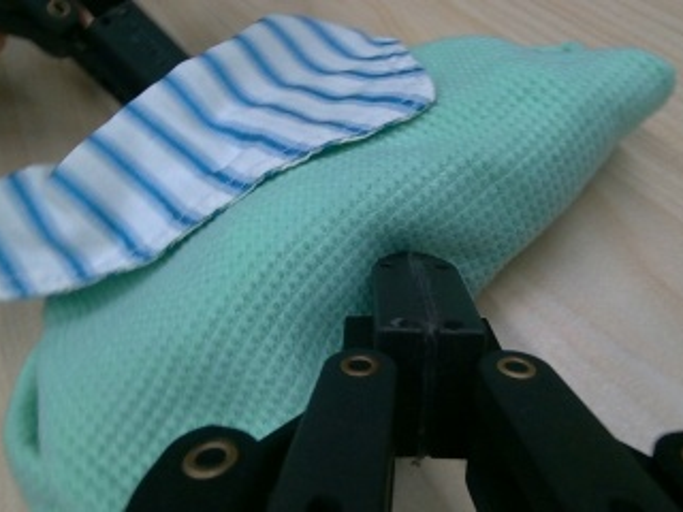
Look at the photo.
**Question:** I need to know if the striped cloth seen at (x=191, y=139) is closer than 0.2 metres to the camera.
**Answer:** yes

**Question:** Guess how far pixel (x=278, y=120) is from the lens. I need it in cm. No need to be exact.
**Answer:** 12

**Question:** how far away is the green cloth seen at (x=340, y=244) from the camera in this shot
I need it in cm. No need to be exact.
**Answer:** 9

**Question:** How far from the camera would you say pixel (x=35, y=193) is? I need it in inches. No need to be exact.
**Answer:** 5

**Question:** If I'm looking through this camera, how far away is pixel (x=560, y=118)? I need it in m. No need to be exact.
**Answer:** 0.11

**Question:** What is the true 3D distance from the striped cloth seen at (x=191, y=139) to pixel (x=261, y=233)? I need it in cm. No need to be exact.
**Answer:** 5

